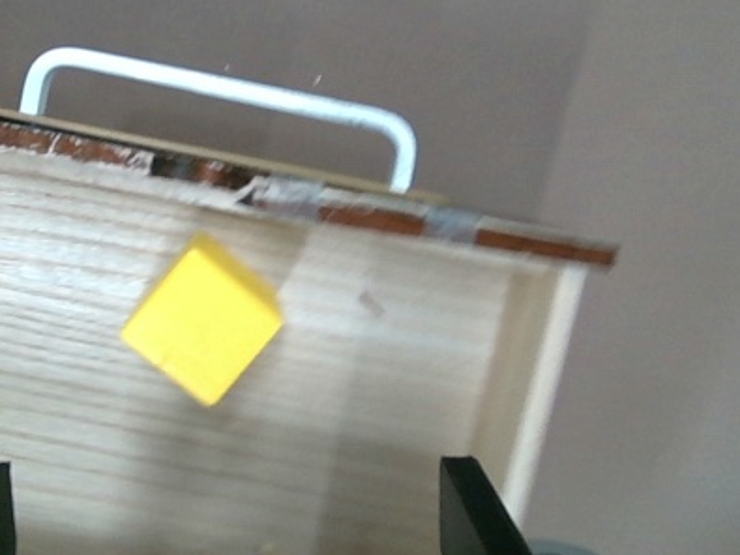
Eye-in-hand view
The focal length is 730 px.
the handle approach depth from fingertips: 0.147 metres.
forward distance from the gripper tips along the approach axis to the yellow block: 0.136 metres.
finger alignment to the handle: 0.056 metres to the right, 0.080 metres up.
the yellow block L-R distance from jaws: 0.015 metres to the left.
